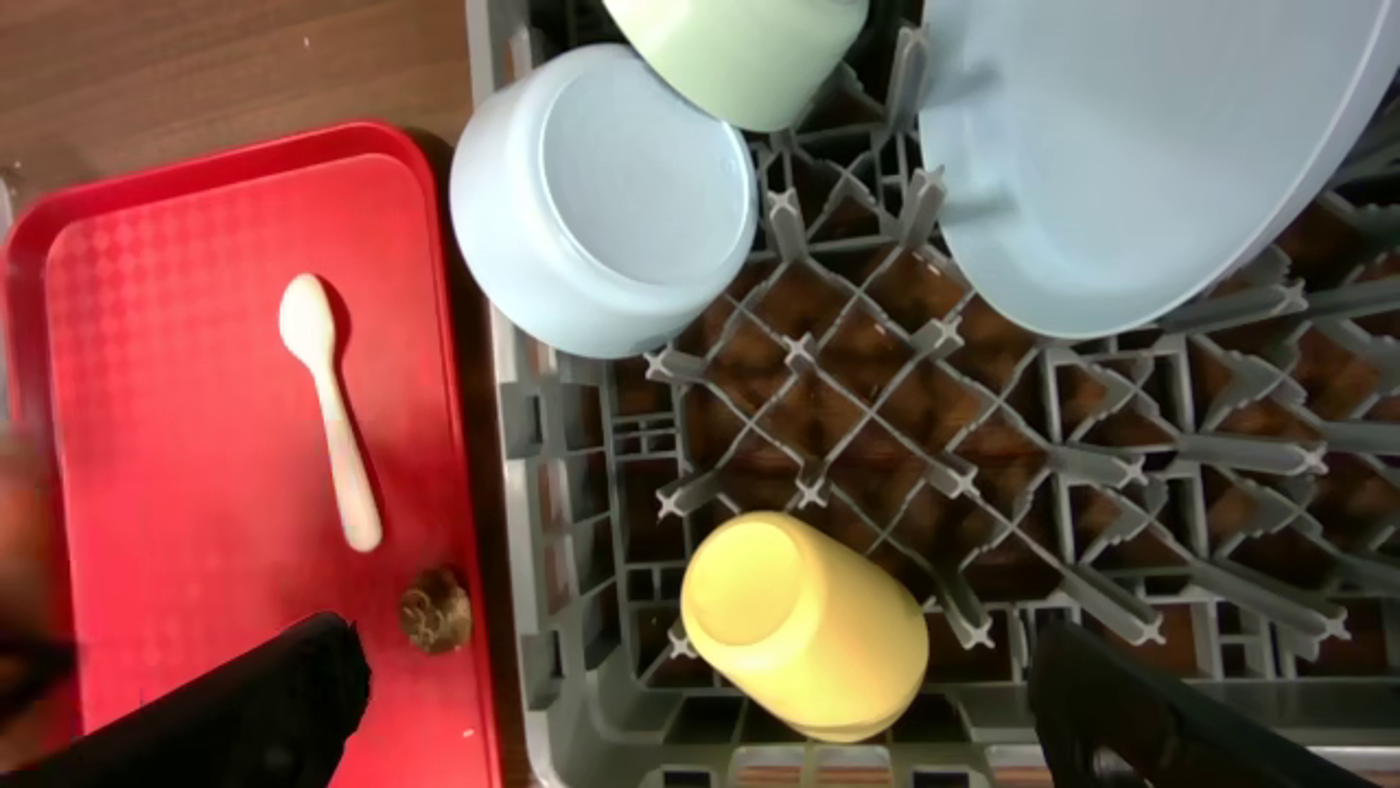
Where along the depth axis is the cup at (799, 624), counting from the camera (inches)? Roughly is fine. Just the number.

9

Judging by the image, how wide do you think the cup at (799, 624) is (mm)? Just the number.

63

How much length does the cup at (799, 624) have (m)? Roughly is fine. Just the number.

0.10

